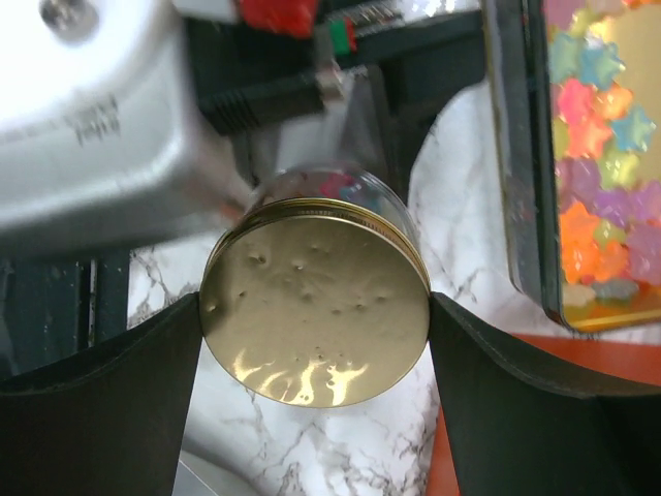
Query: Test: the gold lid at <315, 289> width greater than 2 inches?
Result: yes
